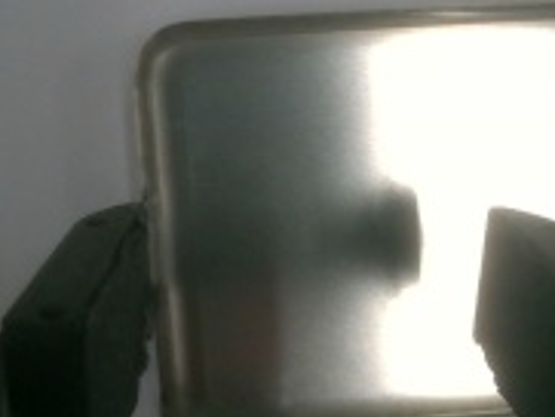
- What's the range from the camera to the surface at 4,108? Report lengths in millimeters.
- 122 mm, roughly.
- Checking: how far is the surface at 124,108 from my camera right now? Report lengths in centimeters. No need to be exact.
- About 12 cm from the camera.
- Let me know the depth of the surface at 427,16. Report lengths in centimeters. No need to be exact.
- It's roughly 13 cm from the lens.
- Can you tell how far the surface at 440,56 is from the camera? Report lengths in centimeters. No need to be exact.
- Maybe 13 cm.
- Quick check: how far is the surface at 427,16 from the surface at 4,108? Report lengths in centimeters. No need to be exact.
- Straight line: 8 cm.
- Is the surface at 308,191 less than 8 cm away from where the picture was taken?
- No
